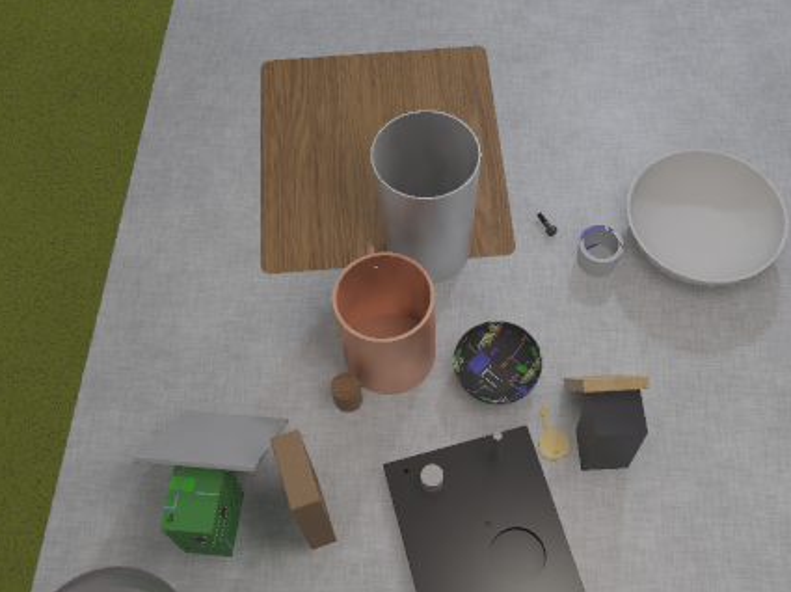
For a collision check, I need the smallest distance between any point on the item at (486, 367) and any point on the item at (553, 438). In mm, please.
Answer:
20 mm
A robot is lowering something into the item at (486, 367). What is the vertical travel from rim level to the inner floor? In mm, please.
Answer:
26 mm
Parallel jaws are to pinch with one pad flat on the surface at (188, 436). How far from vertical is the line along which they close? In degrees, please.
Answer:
51°
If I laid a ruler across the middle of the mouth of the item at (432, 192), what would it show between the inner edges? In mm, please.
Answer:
91 mm
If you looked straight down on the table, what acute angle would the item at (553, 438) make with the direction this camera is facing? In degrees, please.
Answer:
3°
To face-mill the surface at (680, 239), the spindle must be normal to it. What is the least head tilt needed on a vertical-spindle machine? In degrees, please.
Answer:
0°
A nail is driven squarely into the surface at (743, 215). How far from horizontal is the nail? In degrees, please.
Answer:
52°
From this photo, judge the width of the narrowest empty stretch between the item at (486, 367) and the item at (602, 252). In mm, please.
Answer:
99 mm
